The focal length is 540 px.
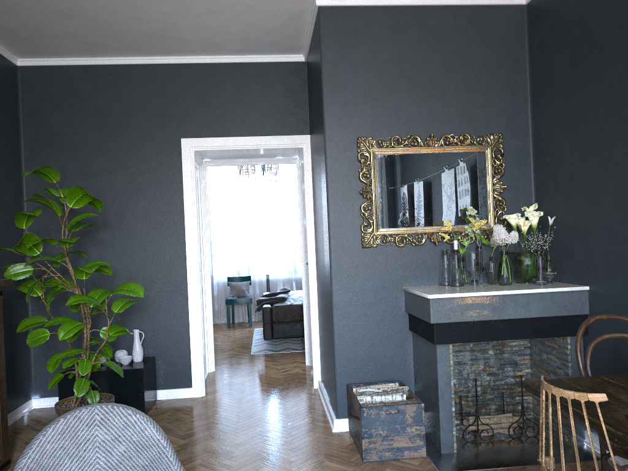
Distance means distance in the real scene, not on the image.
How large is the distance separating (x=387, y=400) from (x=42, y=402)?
3108mm

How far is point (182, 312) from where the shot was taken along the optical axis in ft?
15.8

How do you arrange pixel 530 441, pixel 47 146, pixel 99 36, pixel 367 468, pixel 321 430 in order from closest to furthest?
pixel 367 468, pixel 530 441, pixel 321 430, pixel 99 36, pixel 47 146

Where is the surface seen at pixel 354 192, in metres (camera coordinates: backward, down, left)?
(-3.79, -0.36, -0.28)

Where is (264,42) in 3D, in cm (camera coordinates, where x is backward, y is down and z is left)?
(-453, -168, 42)

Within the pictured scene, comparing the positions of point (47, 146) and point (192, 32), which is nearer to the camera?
point (192, 32)

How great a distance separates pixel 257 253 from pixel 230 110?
4.72m

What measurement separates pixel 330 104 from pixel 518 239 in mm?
1582

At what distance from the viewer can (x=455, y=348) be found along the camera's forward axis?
12.5ft

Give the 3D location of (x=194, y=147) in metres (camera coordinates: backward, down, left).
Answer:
(-4.79, -0.85, 1.05)

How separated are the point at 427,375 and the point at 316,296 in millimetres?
1599

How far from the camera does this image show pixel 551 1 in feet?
11.7

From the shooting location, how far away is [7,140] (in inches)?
175

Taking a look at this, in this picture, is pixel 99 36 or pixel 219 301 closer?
pixel 99 36

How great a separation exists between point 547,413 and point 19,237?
432 cm

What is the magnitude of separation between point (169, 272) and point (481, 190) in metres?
2.71

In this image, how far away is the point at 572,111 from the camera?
3.39 metres

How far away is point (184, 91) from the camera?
481cm

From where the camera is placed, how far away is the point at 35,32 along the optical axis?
4.13 m

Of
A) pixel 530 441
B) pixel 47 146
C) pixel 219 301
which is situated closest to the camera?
pixel 530 441

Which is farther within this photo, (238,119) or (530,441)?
(238,119)

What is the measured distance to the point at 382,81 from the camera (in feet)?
12.5

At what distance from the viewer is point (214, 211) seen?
9284 millimetres
